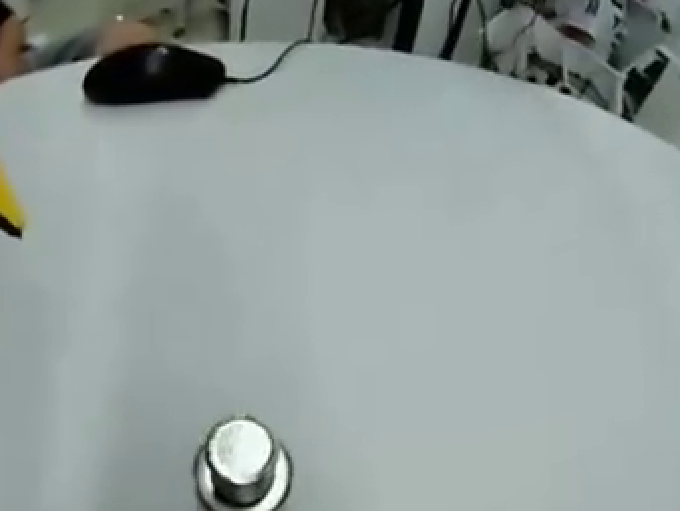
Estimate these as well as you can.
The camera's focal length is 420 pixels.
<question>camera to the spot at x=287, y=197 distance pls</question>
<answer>I'd say 0.239m.</answer>
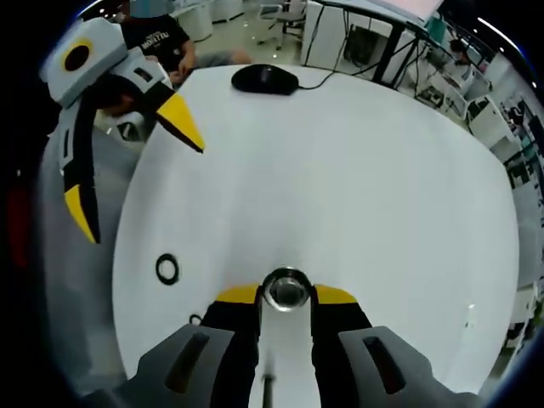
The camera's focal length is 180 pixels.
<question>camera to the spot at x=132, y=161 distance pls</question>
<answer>I'd say 0.205m.</answer>
